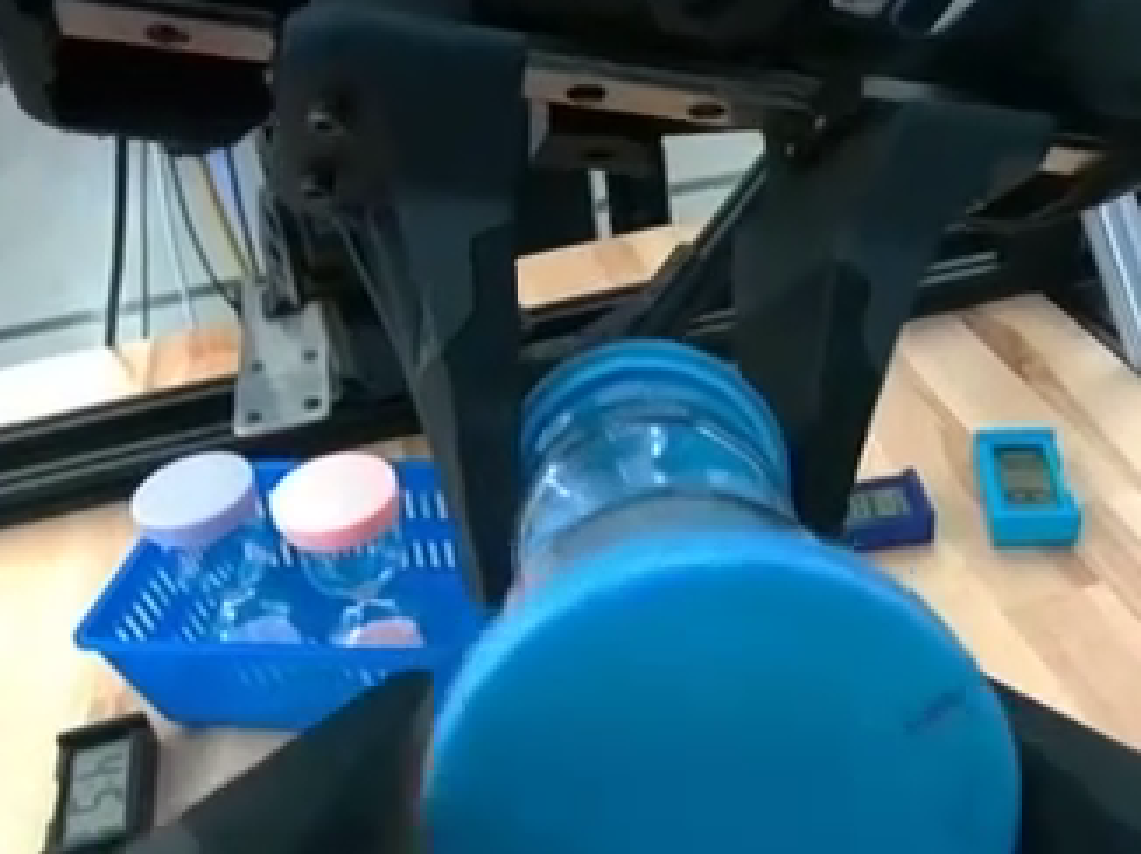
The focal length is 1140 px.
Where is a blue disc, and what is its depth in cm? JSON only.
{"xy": [726, 764], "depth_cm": 8.2}
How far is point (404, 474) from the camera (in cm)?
48.0
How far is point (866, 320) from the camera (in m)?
0.170
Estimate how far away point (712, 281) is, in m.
0.608
